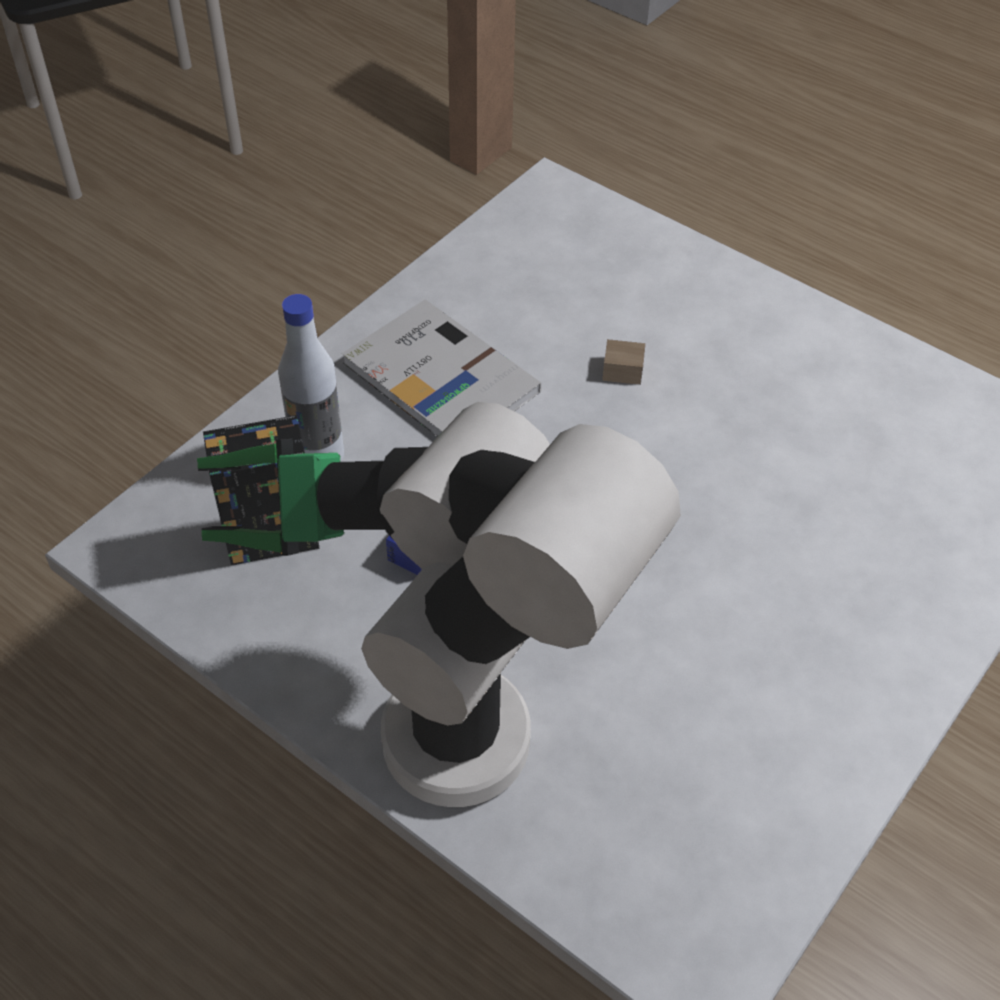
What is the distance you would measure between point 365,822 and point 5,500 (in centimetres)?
94.1

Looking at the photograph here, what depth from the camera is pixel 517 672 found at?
1.363 metres

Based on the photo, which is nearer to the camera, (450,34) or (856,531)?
(856,531)

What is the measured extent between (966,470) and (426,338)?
65.2cm

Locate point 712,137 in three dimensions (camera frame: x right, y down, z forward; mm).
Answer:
(503, -858, 3186)

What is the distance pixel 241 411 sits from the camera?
1.583m

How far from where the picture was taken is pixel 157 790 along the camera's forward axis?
6.898ft

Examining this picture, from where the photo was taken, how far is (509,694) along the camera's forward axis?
1306 mm

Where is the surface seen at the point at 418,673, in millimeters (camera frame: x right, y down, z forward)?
(-68, 144, 1116)

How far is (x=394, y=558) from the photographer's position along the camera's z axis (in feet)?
4.717

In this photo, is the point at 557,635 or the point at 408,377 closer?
the point at 557,635

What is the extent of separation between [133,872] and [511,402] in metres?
0.983

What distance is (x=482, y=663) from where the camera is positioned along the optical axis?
1110 millimetres

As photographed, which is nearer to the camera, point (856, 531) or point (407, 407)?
point (856, 531)

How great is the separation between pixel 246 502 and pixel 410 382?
0.306 m

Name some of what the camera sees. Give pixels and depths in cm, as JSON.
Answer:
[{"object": "bottle", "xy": [309, 380], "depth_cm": 141.3}]

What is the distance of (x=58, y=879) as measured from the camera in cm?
200.9

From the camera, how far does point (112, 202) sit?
118.29 inches
